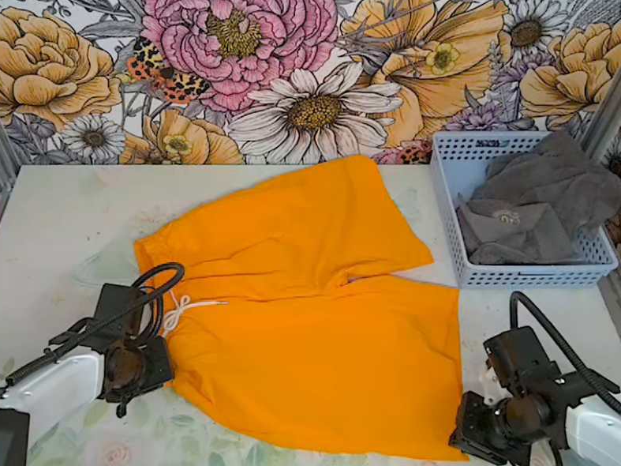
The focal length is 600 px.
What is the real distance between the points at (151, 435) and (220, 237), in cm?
37.7
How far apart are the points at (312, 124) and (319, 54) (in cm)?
15.7
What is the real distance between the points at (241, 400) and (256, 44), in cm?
60.0
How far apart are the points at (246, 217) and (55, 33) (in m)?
0.466
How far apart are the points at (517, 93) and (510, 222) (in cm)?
26.3
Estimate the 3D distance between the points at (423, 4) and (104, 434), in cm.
85.0
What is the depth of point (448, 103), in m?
1.159
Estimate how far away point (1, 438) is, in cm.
45.6
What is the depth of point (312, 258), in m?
1.076
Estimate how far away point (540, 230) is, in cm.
107.0
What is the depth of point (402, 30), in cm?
103.7
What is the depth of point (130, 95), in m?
1.139
